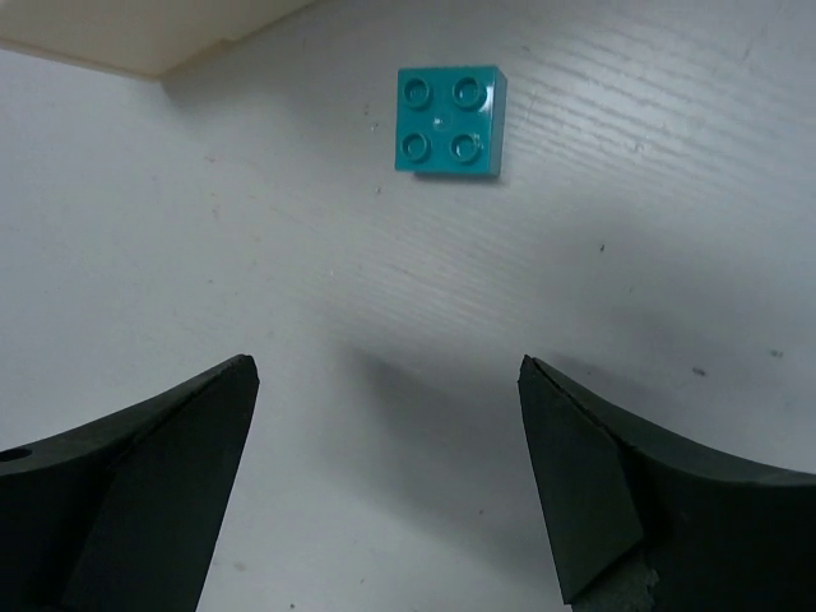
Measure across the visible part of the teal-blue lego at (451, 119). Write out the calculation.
Real span ~ 3.1 cm
Opposite edges: (449, 173), (453, 67)
Apparent span = sqrt((453 - 449)**2 + (173 - 67)**2) = 106 px
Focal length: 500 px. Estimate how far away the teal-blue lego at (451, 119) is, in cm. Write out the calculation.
Distance = focal length * real span / apparent span = 500 * 3.1 / 106 = 14.6 cm
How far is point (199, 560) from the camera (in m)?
0.11
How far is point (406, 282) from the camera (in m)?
0.19
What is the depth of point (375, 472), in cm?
21.6
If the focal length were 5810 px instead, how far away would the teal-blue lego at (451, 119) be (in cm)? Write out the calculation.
Distance = focal length * real span / apparent span = 5810 * 3.1 / 106 = 169.9 cm
